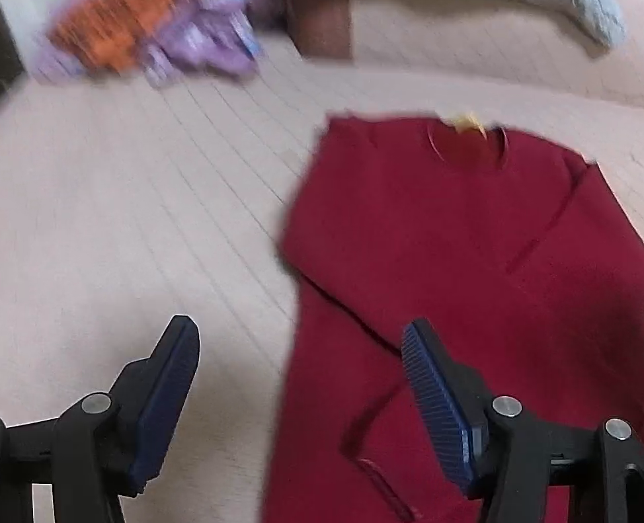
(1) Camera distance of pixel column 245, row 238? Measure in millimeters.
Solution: 377 millimeters
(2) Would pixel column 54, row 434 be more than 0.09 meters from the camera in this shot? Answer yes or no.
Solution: No
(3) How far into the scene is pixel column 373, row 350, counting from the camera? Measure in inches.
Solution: 11.9 inches
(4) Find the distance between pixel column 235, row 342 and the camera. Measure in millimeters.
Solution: 316 millimeters
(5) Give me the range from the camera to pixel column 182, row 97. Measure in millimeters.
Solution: 512 millimeters
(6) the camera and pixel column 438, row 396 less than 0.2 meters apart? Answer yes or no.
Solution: Yes
